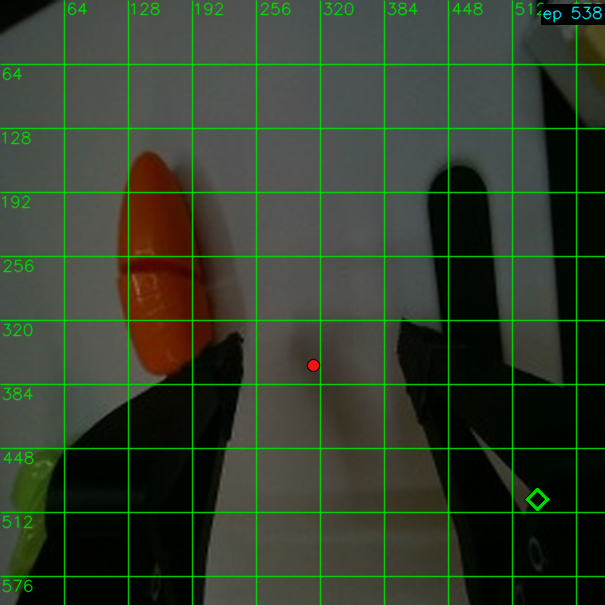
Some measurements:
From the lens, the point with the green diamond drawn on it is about 2.9 inches away.
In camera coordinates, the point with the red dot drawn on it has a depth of 6.4 inches.
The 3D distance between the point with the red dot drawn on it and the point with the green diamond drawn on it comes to 3.9 inches.
